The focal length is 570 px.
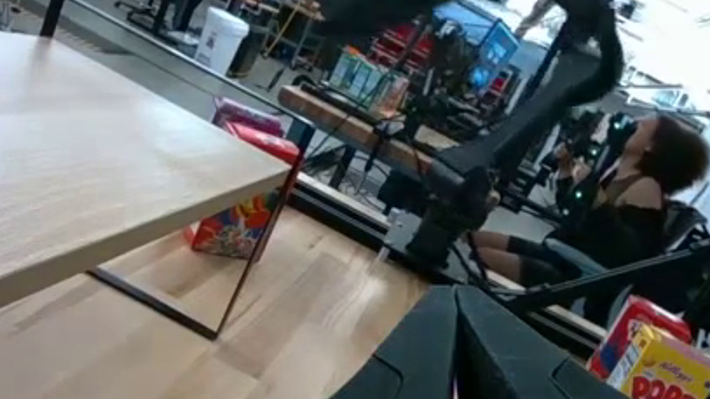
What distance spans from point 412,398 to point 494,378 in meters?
0.016

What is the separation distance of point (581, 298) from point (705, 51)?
14.150 ft

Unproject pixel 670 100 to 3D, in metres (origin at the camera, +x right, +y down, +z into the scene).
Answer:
(2.473, -0.781, 4.225)

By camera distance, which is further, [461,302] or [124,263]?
[124,263]

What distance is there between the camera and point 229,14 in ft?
16.149

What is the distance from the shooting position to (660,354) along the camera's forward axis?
508mm

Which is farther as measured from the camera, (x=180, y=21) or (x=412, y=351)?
(x=180, y=21)

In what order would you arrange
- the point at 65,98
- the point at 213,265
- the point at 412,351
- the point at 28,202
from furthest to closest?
the point at 213,265, the point at 65,98, the point at 28,202, the point at 412,351

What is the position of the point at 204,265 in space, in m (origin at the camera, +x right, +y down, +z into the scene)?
(-0.137, 0.062, 0.535)

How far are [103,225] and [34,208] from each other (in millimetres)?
23

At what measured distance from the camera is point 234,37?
194.71 inches

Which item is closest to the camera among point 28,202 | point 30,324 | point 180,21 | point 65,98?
point 28,202

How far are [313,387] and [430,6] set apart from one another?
350 millimetres

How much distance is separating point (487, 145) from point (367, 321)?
30.8 centimetres

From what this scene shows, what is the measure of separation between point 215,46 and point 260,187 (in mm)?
4971

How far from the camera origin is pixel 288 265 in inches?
24.17

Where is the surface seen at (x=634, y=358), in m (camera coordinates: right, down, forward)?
(0.272, 0.155, 0.523)

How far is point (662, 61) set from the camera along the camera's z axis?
13.857ft

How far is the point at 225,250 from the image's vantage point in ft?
1.851

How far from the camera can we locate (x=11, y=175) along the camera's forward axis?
220 mm

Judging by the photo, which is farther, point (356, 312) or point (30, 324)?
point (356, 312)

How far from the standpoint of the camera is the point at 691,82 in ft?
13.690

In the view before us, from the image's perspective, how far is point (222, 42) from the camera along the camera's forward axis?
16.372ft
